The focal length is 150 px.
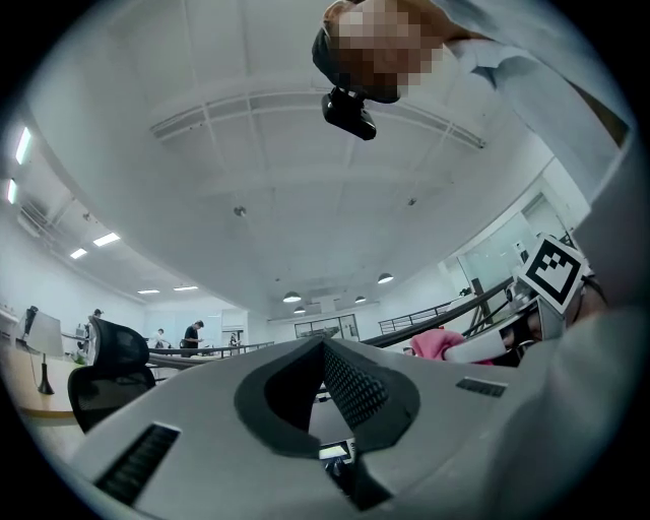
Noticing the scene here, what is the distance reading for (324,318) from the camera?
684.0 cm

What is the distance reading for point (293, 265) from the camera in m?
5.03

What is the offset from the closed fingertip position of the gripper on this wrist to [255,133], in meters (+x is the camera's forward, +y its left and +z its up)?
(1.555, 0.981, 1.805)

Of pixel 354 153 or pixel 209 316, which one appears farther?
pixel 209 316

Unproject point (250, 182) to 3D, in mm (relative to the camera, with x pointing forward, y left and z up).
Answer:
(2341, 1302, 1338)

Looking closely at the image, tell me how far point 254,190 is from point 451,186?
453.4 cm

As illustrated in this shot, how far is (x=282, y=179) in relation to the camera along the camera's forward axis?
8.065 ft

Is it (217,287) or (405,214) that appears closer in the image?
(217,287)

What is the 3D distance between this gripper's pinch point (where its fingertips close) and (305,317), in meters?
7.16

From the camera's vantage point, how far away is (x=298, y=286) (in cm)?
638.6

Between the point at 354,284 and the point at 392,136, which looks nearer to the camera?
the point at 392,136

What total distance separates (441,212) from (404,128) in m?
2.79

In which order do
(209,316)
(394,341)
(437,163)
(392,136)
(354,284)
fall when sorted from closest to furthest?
(394,341)
(392,136)
(437,163)
(209,316)
(354,284)

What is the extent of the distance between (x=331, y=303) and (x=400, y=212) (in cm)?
467.7

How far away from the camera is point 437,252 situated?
12.567 ft

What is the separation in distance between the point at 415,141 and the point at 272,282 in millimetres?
5894

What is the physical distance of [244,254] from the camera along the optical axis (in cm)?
399.6

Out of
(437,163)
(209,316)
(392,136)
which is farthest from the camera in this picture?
(209,316)

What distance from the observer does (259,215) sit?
3.04 meters

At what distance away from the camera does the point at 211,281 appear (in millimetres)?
2637

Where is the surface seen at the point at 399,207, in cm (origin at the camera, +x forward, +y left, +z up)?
(357.1, -188.7, 131.6)

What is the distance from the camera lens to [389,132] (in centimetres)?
193.6

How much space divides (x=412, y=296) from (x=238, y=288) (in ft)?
19.61

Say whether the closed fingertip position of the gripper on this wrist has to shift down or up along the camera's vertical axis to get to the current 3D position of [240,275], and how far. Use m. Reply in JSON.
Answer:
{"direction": "down", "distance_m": 0.391}

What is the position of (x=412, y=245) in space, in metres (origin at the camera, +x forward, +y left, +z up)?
(4.864, -3.016, 0.484)

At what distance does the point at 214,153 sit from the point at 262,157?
741 mm

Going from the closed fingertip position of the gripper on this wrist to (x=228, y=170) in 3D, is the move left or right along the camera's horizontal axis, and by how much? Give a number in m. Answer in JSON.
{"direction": "left", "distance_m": 1.563}
